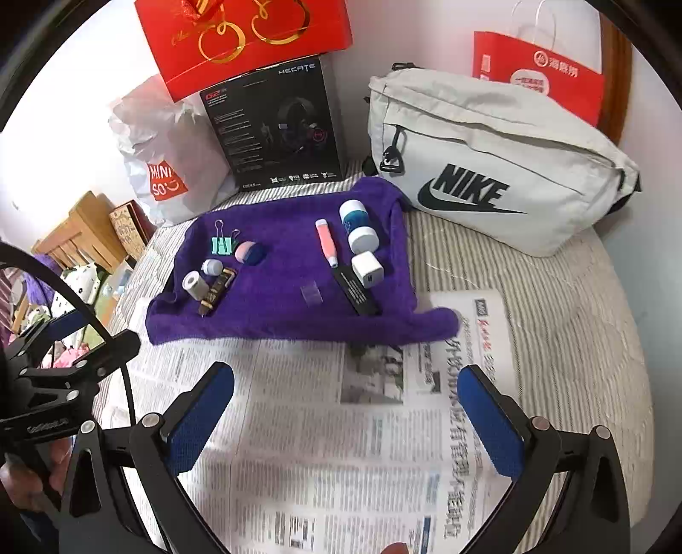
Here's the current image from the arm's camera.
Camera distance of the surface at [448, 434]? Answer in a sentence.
The photo places the surface at [448, 434] at a depth of 198 mm.
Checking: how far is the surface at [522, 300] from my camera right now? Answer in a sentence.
Measured from the camera, the surface at [522, 300] is 263 mm away.
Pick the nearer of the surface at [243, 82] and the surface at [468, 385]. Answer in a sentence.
Of the surface at [243, 82] and the surface at [468, 385], the camera is closer to the surface at [468, 385].
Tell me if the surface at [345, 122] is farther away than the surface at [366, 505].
yep
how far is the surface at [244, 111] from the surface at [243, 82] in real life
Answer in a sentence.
The estimated distance from the surface at [244, 111] to the surface at [243, 82] is 54 mm.
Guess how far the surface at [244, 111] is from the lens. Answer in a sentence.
From the viewpoint of this photo, the surface at [244, 111] is 330 mm away.
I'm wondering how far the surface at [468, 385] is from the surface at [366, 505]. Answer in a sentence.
Taking depth into account, the surface at [366, 505] and the surface at [468, 385] are 168 mm apart.
